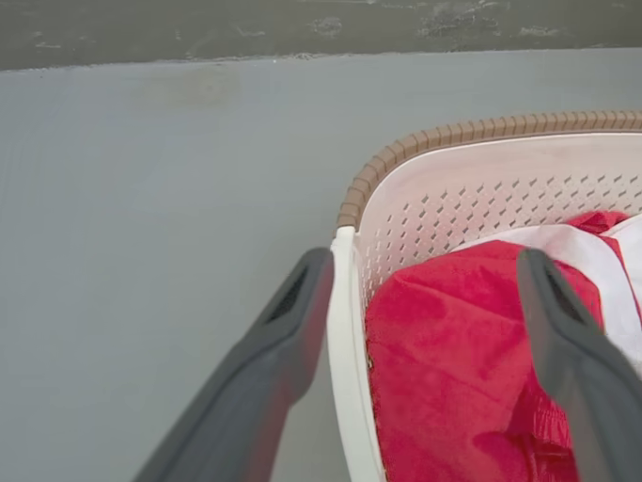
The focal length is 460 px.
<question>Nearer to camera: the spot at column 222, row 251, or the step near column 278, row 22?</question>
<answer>the spot at column 222, row 251</answer>
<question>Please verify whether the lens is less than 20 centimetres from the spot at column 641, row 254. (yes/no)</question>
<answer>no</answer>
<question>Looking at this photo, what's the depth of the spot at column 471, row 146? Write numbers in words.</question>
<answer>twenty-three centimetres</answer>
